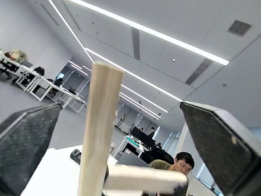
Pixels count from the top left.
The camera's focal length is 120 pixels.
As the crow flies, the upright leg near 100,130 to the spot at 156,171 is 5.1 inches.
As the crow flies, the spot at 14,177 to the spot at 105,70 is 3.1 inches.
As the crow flies, the spot at 252,41 to the spot at 203,32 is 23.7 inches.
As the crow flies, the spot at 215,119 to the spot at 29,152 is 4.1 inches.
